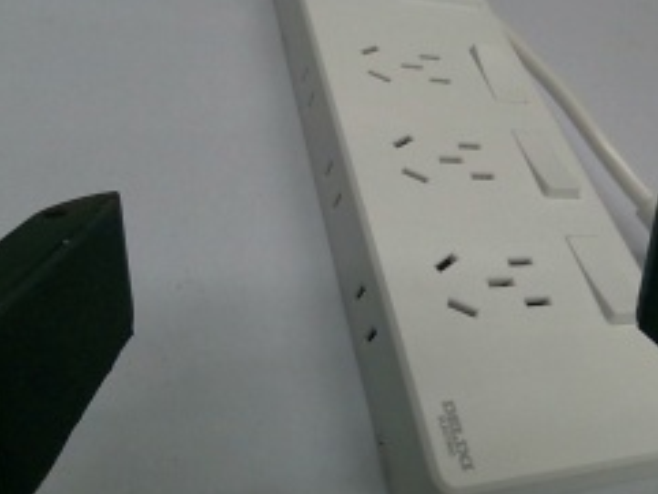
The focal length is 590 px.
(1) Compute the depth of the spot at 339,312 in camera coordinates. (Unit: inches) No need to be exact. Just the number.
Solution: 7
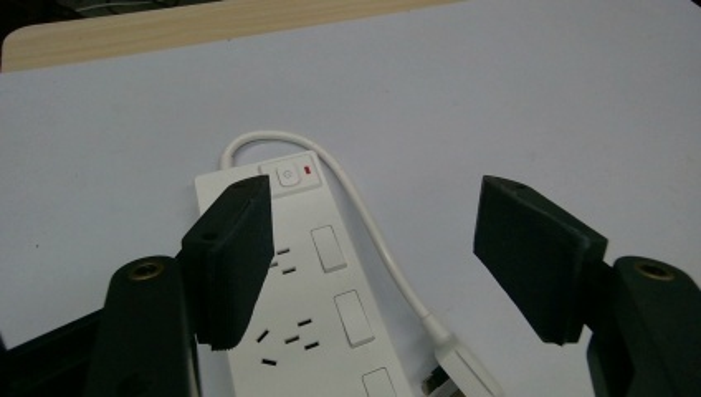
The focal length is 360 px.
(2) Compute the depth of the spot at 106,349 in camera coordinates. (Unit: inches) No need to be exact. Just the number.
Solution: 2
